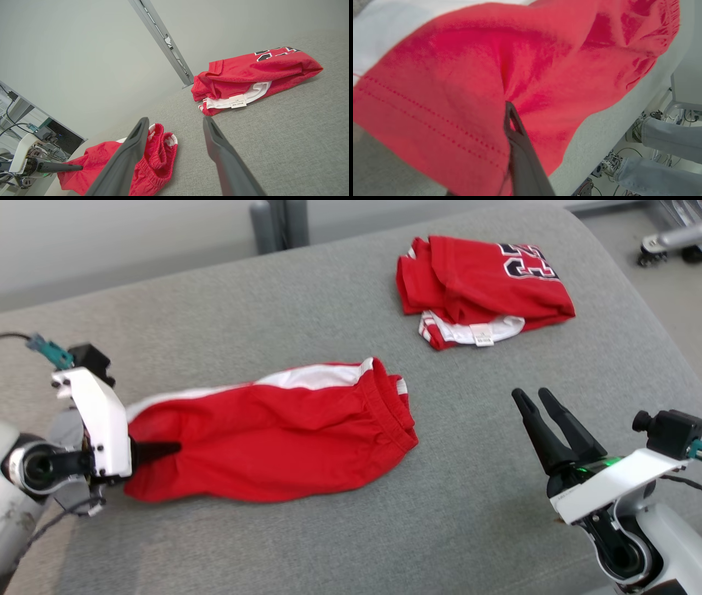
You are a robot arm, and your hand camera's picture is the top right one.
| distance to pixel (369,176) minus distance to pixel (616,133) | -232 millimetres |
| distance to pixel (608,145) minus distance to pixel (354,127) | 229 millimetres |
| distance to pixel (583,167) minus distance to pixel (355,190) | 181 millimetres |
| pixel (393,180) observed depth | 120 millimetres |
